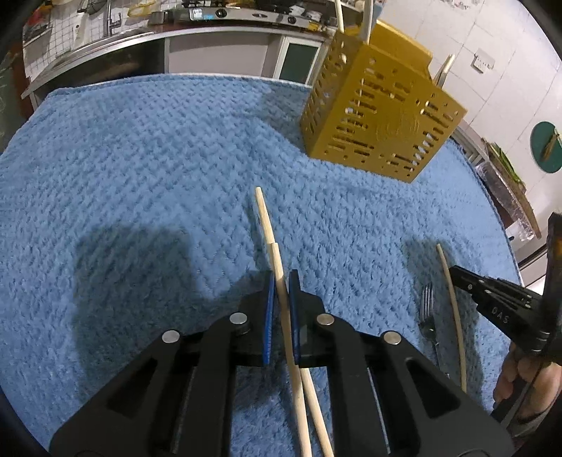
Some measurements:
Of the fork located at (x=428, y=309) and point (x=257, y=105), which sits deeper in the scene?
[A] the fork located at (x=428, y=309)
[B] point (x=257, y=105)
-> [B]
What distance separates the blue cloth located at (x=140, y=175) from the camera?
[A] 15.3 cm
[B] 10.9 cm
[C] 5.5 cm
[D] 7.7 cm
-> [A]
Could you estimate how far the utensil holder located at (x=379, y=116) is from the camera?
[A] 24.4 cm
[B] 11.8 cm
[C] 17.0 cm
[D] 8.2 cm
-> [C]
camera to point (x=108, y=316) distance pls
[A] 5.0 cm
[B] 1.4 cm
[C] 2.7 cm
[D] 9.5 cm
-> [D]
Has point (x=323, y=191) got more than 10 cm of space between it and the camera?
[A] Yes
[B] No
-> [A]
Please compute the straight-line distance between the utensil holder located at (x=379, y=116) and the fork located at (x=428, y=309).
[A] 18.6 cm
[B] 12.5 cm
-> [A]
